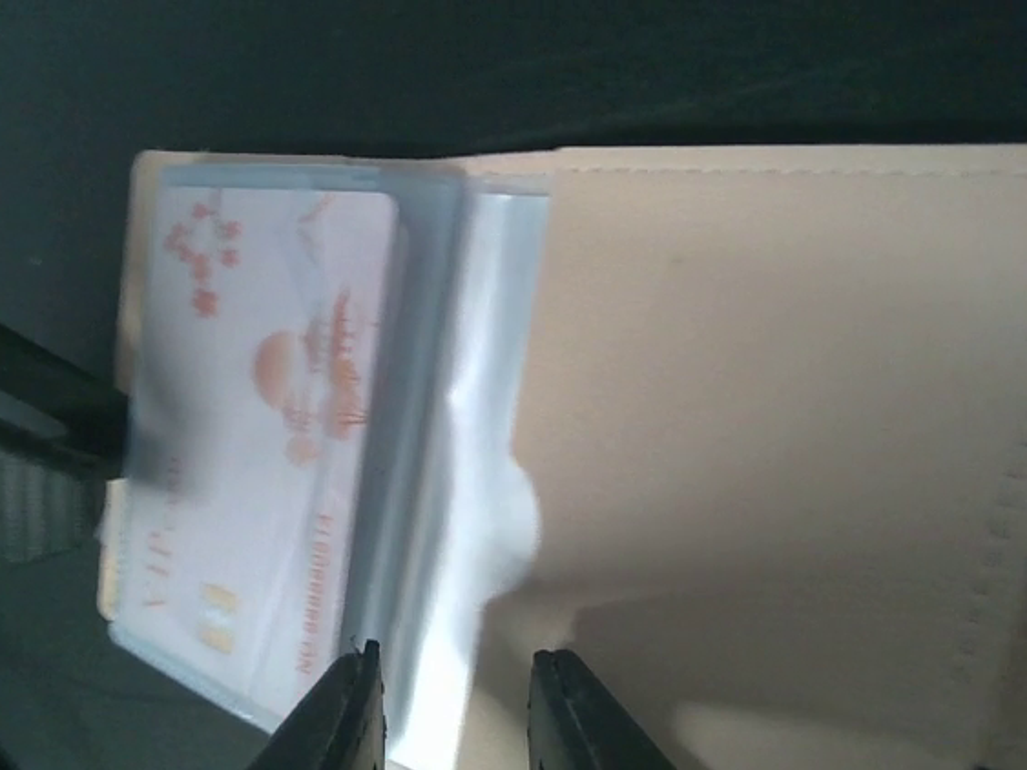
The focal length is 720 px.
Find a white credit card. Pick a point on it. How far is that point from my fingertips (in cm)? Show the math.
Where the fingertips would meet: at (456, 688), depth ≈ 9.6 cm
White credit card: at (270, 278), depth ≈ 11.5 cm
Ahead = object depth - fingertip depth = 11.5 - 9.6 = 1.9 cm
Right of the fingertips ≈ -2.9 cm
Down from the fingertips ≈ -5.9 cm
Straight-line distance = √(ahead² + right² + down²) = √(1.9² + (-2.9)² + (-5.9)²) = 6.8 cm
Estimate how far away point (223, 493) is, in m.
0.12
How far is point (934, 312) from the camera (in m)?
0.08
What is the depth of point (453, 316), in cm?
10.9
